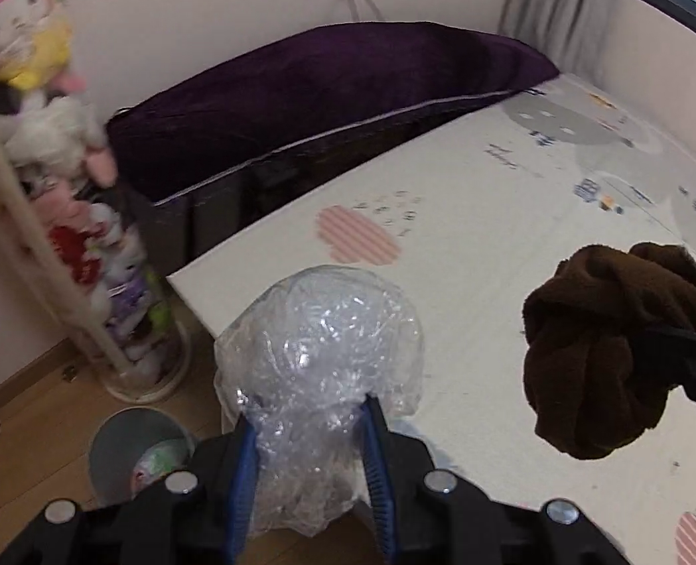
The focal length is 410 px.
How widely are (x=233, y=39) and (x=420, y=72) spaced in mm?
443

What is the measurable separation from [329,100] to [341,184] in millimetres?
180

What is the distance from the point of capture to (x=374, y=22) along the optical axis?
0.939 metres

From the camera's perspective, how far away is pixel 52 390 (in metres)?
0.934

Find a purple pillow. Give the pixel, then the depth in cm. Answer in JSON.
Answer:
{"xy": [328, 87], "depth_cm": 75.9}

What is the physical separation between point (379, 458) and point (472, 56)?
117.8 centimetres

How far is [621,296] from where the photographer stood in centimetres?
10.8

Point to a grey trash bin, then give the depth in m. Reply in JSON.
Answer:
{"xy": [133, 451], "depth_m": 0.782}

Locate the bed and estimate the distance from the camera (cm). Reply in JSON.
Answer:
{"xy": [541, 245], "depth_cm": 68.8}

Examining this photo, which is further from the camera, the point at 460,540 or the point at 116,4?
the point at 116,4

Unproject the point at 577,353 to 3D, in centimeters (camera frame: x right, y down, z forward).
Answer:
(7.6, 2.2, 11.7)

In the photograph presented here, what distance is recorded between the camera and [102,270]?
668 millimetres

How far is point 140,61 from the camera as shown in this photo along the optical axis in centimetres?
66.1

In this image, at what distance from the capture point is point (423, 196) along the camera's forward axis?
2.448 ft

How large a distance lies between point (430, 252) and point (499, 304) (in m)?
0.141

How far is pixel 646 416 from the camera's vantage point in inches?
4.09

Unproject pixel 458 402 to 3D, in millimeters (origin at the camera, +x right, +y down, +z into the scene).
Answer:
(145, 153, 499)

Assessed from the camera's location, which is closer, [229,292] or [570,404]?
[570,404]

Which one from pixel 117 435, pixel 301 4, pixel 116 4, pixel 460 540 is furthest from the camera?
pixel 301 4

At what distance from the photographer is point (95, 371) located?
99.2 cm
